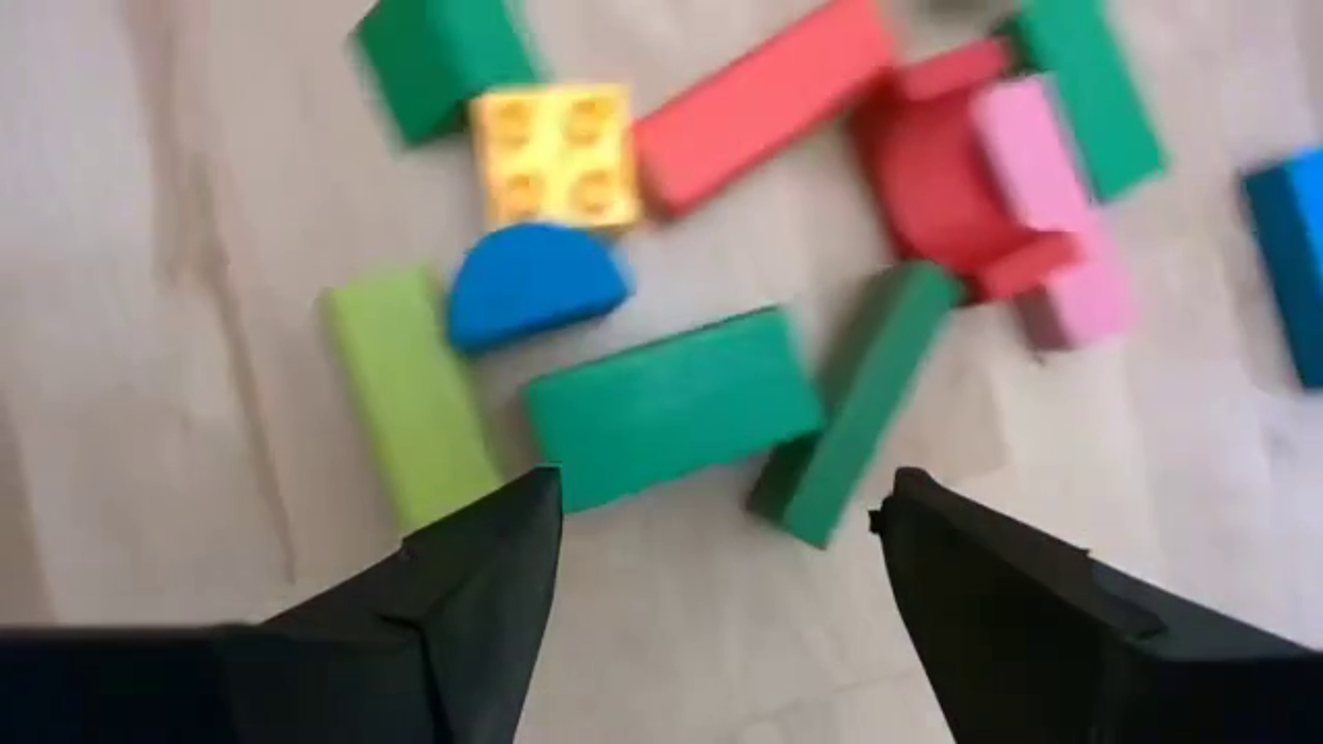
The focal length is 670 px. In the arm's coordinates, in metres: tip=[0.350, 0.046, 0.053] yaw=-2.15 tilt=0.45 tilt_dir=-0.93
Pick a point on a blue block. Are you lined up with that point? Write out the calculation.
Blue block: at (540, 280)
Where the gripper would land: (689, 473)
Offset right in the picture ≈ -0.032 m
Offset up in the picture ≈ 0.041 m
Picture right, in the arm's axes = (cos(yaw), sin(yaw)) = (cos(-2.15), sin(-2.15)) = (-0.547, -0.837)
Picture up, in the arm's axes = (-sin(yaw), cos(yaw)) = (0.837, -0.547)
Move = offset right * picture right + offset up * picture up = -0.032 * (-0.547, -0.837) + 0.041 * (0.837, -0.547) = (0.052, 0.004) m
Target = tip + move = (0.350, 0.046) + (0.052, 0.004) = (0.402, 0.050) m
Distance to move = sqrt(0.052^2 + 0.004^2) = 0.052 m
Lined up (within 0.02 m)? 0.052 >= 0.02, so no
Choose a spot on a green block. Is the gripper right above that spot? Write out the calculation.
Green block: at (668, 410)
Where the gripper would land: (689, 473)
Offset right in the picture ≈ -0.005 m
Offset up in the picture ≈ 0.013 m
Picture right, in the arm's axes = (cos(yaw), sin(yaw)) = (cos(-2.15), sin(-2.15)) = (-0.547, -0.837)
Picture up, in the arm's axes = (-sin(yaw), cos(yaw)) = (0.837, -0.547)
Move = offset right * picture right + offset up * picture up = -0.005 * (-0.547, -0.837) + 0.013 * (0.837, -0.547) = (0.014, -0.003) m
Target = tip + move = (0.350, 0.046) + (0.014, -0.003) = (0.364, 0.043) m
Distance to move = sqrt(0.014^2 + (-0.003)^2) = 0.014 m
Lined up (within 0.02 m)? 0.014 < 0.02, so yes
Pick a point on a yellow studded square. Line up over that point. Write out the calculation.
Yellow studded square: at (548, 127)
Where the gripper would land: (689, 473)
Offset right in the picture ≈ -0.031 m
Offset up in the picture ≈ 0.077 m
Picture right, in the arm's axes = (cos(yaw), sin(yaw)) = (cos(-2.15), sin(-2.15)) = (-0.547, -0.837)
Picture up, in the arm's axes = (-sin(yaw), cos(yaw)) = (0.837, -0.547)
Move = offset right * picture right + offset up * picture up = -0.031 * (-0.547, -0.837) + 0.077 * (0.837, -0.547) = (0.081, -0.016) m
Target = tip + move = (0.350, 0.046) + (0.081, -0.016) = (0.431, 0.030) m
Distance to move = sqrt(0.081^2 + (-0.016)^2) = 0.083 m
Already lined up (within 0.02 m)? 0.083 >= 0.02, so no
